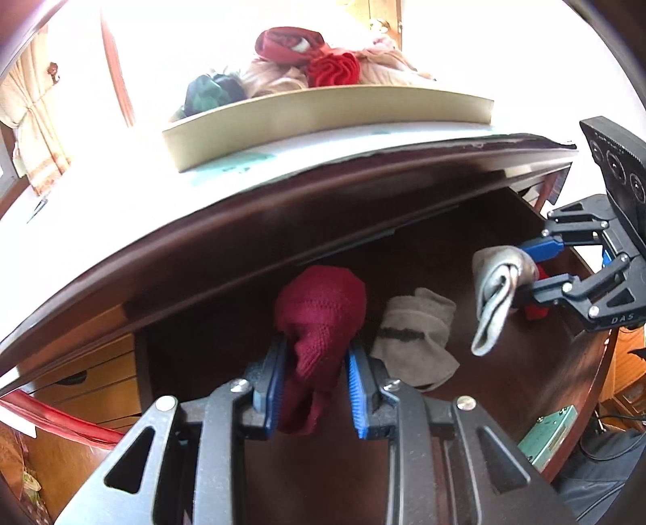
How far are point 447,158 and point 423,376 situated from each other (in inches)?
5.95

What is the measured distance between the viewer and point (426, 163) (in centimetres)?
12.4

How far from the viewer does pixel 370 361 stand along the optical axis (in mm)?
94

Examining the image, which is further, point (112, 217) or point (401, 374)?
point (401, 374)

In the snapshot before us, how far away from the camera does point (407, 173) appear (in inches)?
4.77

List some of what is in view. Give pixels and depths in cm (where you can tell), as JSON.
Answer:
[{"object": "shallow beige tray", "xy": [323, 117], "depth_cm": 13.9}, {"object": "open dark wooden drawer", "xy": [544, 363]}, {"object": "dark red knitted garment", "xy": [318, 315], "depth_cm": 10.2}]

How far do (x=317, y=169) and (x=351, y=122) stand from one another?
0.076m

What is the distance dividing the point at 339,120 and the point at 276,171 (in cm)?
7.7

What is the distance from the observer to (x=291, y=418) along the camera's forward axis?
10.6 centimetres

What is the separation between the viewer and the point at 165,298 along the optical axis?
11.1cm

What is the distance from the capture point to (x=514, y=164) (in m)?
0.168

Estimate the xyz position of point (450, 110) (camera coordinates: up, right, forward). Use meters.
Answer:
(0.149, 0.121, 0.160)

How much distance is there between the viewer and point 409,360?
0.166m

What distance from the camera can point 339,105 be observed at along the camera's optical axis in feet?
0.441

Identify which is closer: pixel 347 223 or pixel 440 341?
pixel 347 223

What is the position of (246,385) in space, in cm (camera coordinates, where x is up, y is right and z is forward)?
(-3.8, -2.4, 7.8)

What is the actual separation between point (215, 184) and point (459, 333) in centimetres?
20.2
